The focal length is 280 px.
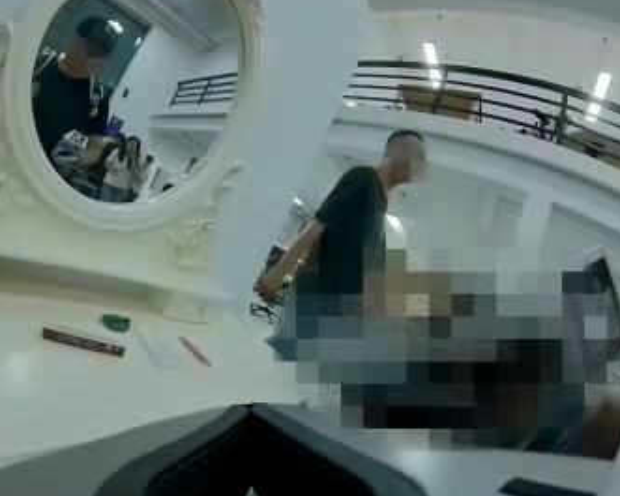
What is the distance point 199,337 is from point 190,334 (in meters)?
0.023

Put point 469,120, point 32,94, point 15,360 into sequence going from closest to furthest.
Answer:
point 15,360
point 32,94
point 469,120

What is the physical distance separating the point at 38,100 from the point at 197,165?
1.290ft

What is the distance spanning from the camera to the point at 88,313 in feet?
1.346

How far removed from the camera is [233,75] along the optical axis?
0.663 metres

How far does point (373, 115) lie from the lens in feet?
10.053

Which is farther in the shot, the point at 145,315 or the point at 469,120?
the point at 469,120

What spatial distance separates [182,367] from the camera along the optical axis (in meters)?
0.430

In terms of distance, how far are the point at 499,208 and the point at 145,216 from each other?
3.453 metres

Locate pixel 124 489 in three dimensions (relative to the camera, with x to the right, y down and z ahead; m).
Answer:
(-0.039, 0.055, 0.041)

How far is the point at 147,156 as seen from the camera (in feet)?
1.825

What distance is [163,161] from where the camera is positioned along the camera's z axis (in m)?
0.594

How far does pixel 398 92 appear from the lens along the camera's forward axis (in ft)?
10.886

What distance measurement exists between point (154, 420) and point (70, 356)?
0.155m

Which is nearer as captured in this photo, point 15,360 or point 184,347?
point 15,360

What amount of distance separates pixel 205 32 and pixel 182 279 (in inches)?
23.72

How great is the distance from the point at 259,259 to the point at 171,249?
1.295ft

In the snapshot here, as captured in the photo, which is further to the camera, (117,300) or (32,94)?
(117,300)

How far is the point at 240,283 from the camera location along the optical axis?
96.0 centimetres

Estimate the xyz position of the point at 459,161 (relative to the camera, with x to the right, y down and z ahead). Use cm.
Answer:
(141.7, -80.5, 259.8)

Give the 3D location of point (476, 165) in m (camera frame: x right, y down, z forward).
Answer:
(1.543, -0.755, 2.517)

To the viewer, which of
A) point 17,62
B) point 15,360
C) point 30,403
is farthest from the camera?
point 17,62

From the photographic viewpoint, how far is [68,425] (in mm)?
189
